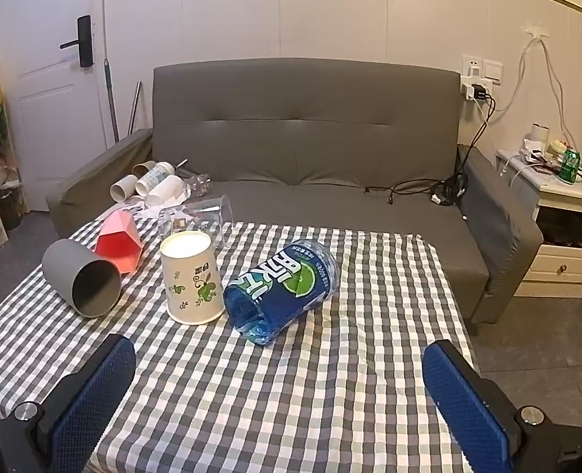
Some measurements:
Question: Which is closer: the spot at [191, 469], the spot at [372, 91]? Reply in plain English.
Answer: The spot at [191, 469] is closer to the camera.

Question: Tell which is farther away: the spot at [498, 315] or the spot at [104, 62]. Reply in plain English.
Answer: Looks like the spot at [104, 62].

Question: depth of the spot at [12, 134]
(in mm) Reply in plain English.
Answer: Close to 1525 mm.

Question: What is the distance between the camera and the spot at [213, 181]? (in mm) Reply in plain English.
Answer: I'd say 1287 mm.

Question: Find the depth of the spot at [159, 188]. (in mm) Reply in plain English.
Answer: Maybe 1099 mm.

Question: What distance separates the spot at [213, 181] from the spot at [12, 134]? (in mm) Reply in plain English.
Answer: Around 1468 mm, point to point.

